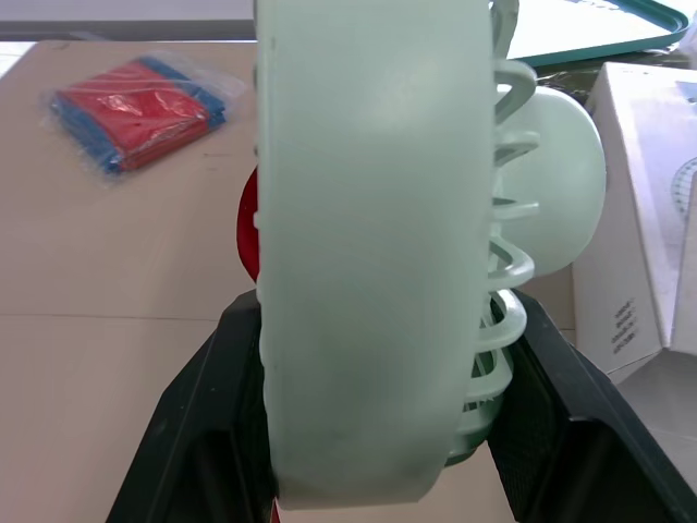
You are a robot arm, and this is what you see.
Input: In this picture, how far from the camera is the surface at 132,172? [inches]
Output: Approximately 14.8 inches
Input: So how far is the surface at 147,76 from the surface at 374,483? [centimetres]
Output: Approximately 47.1 centimetres
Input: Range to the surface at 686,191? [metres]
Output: Approximately 0.240 metres
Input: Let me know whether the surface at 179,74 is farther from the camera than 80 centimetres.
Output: No
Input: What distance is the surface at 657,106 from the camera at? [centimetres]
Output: Approximately 29.0 centimetres
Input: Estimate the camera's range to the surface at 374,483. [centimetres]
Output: Approximately 6.4 centimetres
